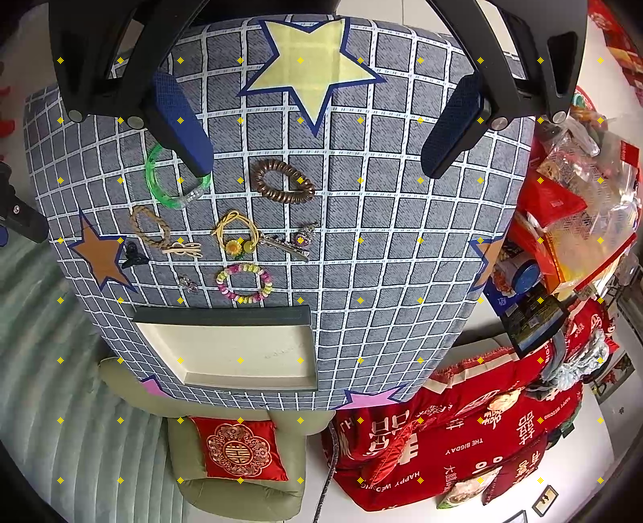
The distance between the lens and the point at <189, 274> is 297 mm.
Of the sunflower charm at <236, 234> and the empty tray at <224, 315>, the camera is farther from the empty tray.
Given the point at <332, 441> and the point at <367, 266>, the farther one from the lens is the point at <332, 441>.
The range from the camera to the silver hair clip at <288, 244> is 280 mm.
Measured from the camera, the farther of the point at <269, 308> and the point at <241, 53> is the point at <269, 308>.
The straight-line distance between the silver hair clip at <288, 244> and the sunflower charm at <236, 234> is 61 mm.
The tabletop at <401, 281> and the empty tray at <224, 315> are 248 mm apart.
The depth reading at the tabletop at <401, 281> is 320 mm.
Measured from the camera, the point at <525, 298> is 484 mm away.
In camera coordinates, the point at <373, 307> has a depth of 345 mm.
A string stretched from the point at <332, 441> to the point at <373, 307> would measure 1304 mm.
